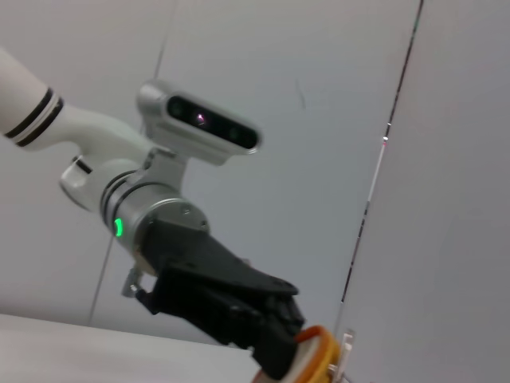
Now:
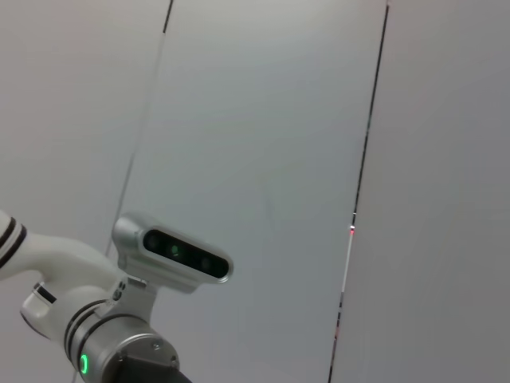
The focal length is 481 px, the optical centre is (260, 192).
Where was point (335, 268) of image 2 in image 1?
[366, 174]
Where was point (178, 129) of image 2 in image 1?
[215, 18]
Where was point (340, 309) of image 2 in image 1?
[367, 213]
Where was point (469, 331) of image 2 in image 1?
[496, 240]
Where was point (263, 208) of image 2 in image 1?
[297, 108]
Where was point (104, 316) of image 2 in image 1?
[136, 183]
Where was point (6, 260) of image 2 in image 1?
[43, 129]
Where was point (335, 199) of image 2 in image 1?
[373, 103]
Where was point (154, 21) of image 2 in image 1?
out of view
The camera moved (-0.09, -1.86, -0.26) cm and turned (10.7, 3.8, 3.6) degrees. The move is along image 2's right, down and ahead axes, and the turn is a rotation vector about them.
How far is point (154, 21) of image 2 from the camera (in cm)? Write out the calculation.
Same point in image 1: out of view, so can't triangulate
Depth by eye ≈ 81.1 cm
